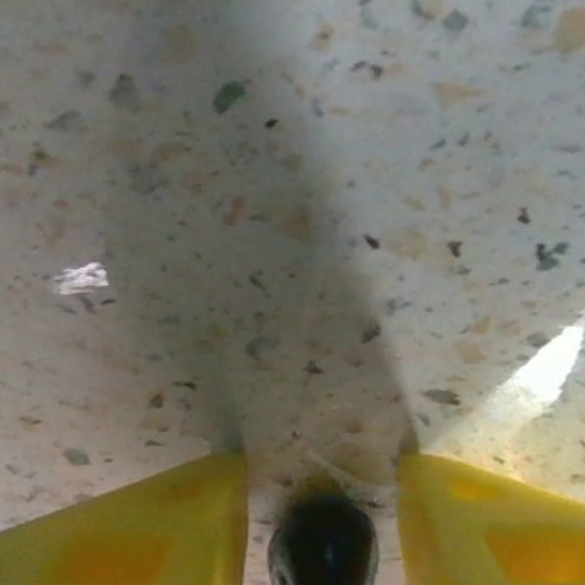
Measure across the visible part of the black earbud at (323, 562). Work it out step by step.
True size: about 1.5 cm
Edges: (269, 544), (372, 579)
Size in pixels = sqrt((372 - 269)^2 + (579 - 544)^2) = 109 px
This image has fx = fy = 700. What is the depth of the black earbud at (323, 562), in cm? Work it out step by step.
Distance from the camera = focal length * true size / size in pixels = 700 * 1.5 / 109 = 9.6 cm
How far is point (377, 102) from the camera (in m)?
0.061
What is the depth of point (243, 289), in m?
0.074
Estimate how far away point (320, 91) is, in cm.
6.0
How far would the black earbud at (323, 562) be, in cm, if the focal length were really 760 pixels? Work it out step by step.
Distance from the camera = focal length * true size / size in pixels = 760 * 1.5 / 109 = 10.5 cm
